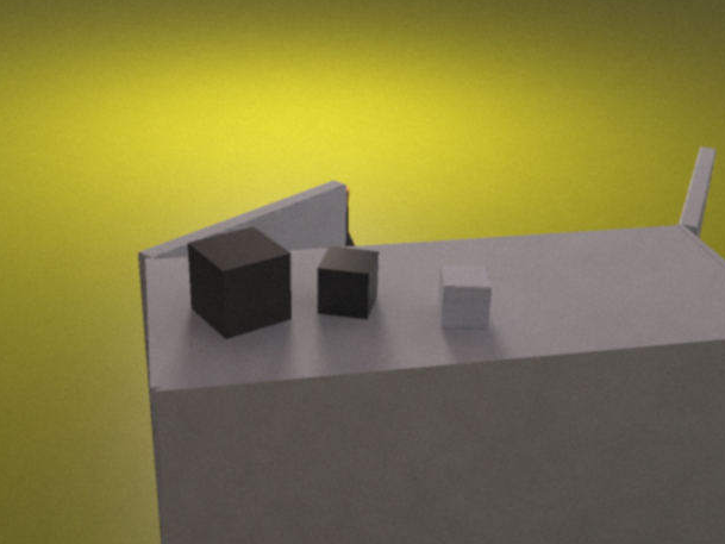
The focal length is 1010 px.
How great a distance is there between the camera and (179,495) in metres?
0.57

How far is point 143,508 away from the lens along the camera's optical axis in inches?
48.29

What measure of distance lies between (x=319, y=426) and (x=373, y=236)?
1.39 meters

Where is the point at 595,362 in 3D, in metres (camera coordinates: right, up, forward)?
(0.135, -0.052, 0.585)

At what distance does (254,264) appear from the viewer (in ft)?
1.88

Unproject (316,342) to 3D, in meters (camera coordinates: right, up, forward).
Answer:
(-0.027, -0.040, 0.582)

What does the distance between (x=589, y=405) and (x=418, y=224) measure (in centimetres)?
141.1

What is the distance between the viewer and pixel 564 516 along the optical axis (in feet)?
2.08

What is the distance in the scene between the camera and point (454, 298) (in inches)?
23.25

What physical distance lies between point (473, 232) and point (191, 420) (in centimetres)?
146.5

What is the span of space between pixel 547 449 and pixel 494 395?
0.184 ft

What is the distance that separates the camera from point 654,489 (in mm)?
640

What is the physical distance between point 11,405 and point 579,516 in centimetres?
99.4

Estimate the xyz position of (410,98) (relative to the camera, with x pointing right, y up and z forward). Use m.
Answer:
(0.130, 0.472, 2.750)

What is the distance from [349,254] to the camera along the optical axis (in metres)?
0.62

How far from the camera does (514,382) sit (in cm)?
57.9

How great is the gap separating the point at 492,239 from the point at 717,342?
179mm

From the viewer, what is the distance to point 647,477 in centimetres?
63.4
